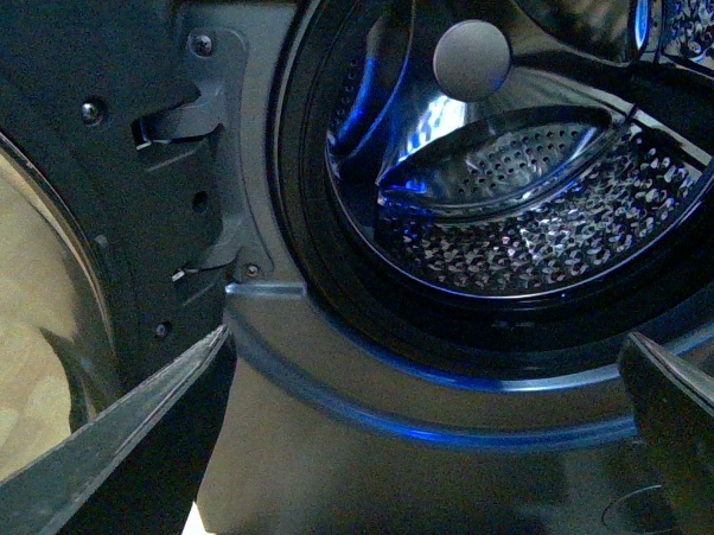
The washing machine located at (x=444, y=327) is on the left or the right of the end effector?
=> right
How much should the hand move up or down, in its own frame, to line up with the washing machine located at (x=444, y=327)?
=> down by 0.19m
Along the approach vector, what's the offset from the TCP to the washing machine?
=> 0.25m
